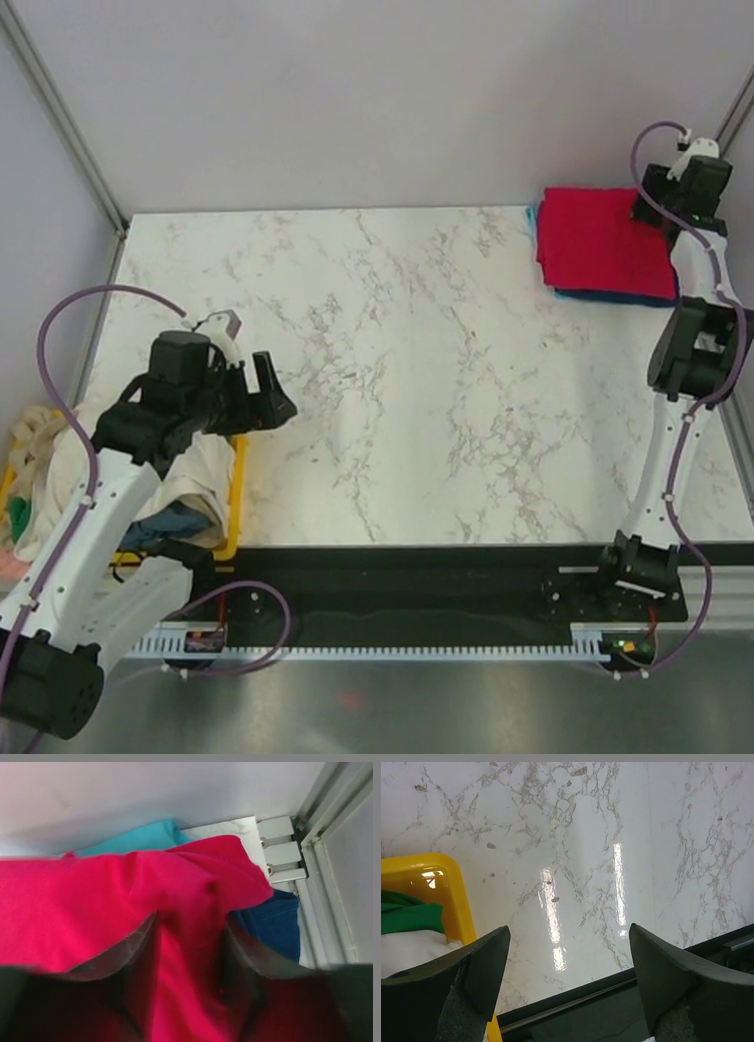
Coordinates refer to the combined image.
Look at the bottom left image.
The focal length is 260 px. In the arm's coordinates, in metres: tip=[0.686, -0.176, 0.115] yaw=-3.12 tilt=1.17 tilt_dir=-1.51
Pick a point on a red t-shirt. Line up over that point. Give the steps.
Red t-shirt: at (80, 910)
Where the gripper would land: (188, 919)
Error right in the picture ≈ -0.074 m
Error up in the picture ≈ 0.010 m
Picture right, in the arm's axes = (cos(yaw), sin(yaw)) = (cos(-3.12), sin(-3.12)) = (-1.000, -0.022)
Picture up, in the arm's axes = (-sin(yaw), cos(yaw)) = (0.022, -1.000)
Move = error right × picture right + error up × picture up = -0.074 × (-1.000, -0.022) + 0.010 × (0.022, -1.000) = (0.074, -0.008) m
Target = tip + move = (0.686, -0.176) + (0.074, -0.008) = (0.760, -0.184) m
Distance to move = √(0.074² + (-0.008)²) = 0.074 m
Lined up already (within 0.02 m)? 0.074 ≥ 0.02, so no
